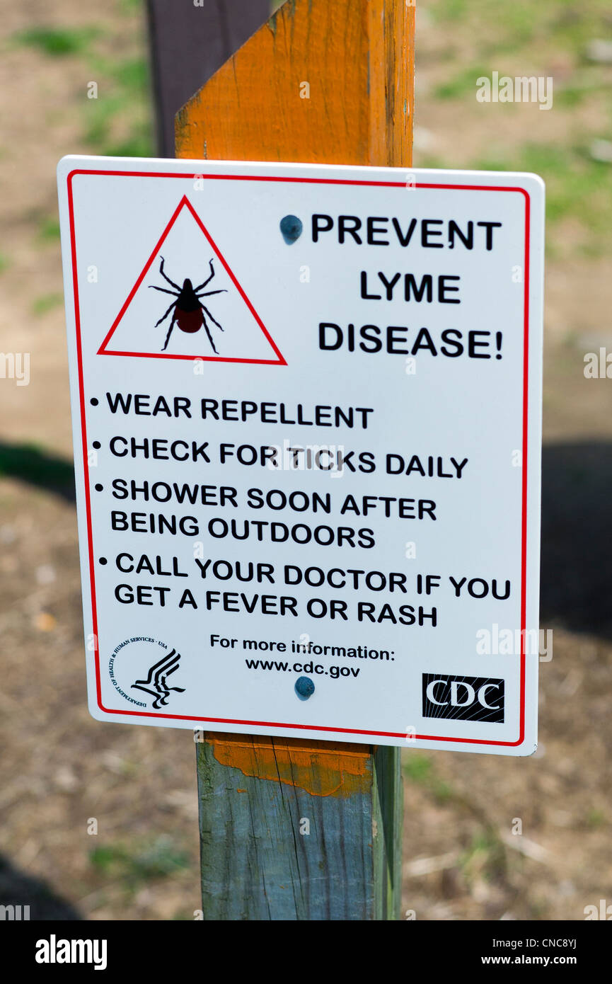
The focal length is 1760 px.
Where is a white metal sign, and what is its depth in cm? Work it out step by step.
Location: (309, 447)
Edge pixels: (260, 166), (358, 737)
Span in pixels = sqrt((358 - 260)^2 + (737 - 166)^2) = 579 px
True span: about 30.5 cm
Depth = focal length * true span / span in pixels = 1760 * 30.5 / 579 = 92.7 cm
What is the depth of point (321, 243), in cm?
89.4
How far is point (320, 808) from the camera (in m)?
0.987
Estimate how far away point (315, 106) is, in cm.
88.1
